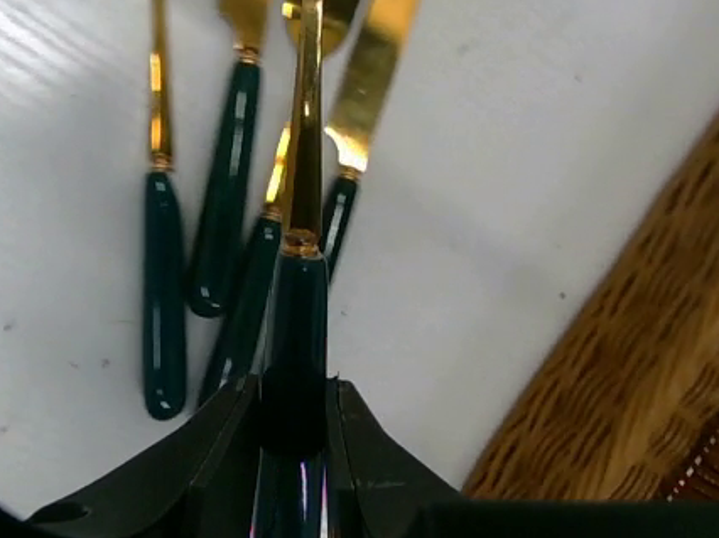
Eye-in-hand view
**Question:** How far from the camera would you say the point at (132, 523) is? Tell me briefly.
**Answer:** I'd say 6.4 cm.

**Question:** I'd like the distance from the camera to the point at (186, 341). Tell me briefly.
**Answer:** About 21.7 cm.

**Question:** How much distance separates the camera from the point at (476, 24)? Tell me briefly.
**Answer:** Approximately 23.9 cm.

**Question:** Q: distance between the point at (225, 9) and the point at (419, 434)? Tell me briefly.
**Answer:** approx 17.1 cm

**Question:** Tell me the distance from the viewpoint to the point at (419, 434). Tell me briefly.
**Answer:** It's 26.6 cm away.

**Question:** Report the depth value at the point at (559, 494). Tell me briefly.
**Answer:** That's 23.6 cm.

